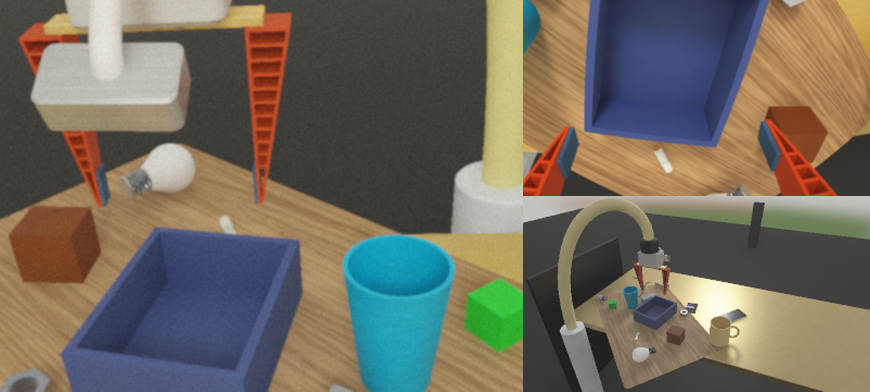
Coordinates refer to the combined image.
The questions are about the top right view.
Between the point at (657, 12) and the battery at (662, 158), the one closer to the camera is the point at (657, 12).
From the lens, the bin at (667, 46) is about 24.9 cm away.
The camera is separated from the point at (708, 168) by 35.9 cm.
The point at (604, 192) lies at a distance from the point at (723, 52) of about 138.8 cm.
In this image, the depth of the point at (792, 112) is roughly 30.6 cm.
